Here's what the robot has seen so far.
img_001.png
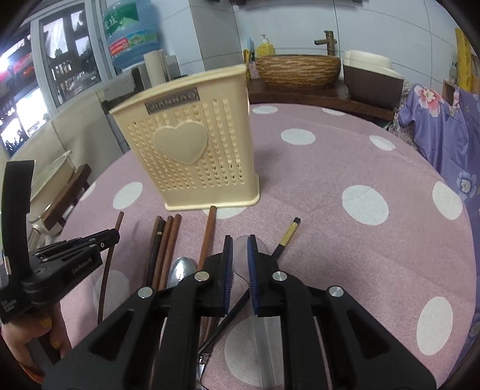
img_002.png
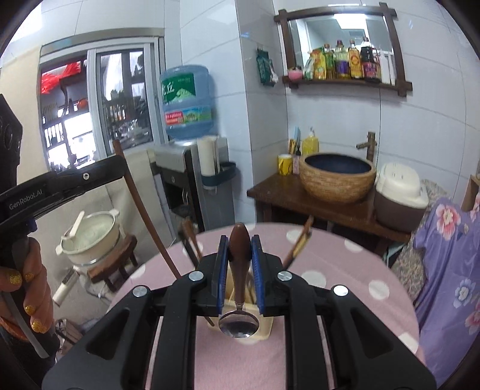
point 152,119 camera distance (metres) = 0.97
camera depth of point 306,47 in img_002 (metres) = 0.80
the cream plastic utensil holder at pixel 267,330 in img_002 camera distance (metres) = 0.27
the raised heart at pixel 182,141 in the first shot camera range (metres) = 0.17
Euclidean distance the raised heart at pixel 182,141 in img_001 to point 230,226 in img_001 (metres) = 0.11
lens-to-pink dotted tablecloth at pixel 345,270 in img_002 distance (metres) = 0.41
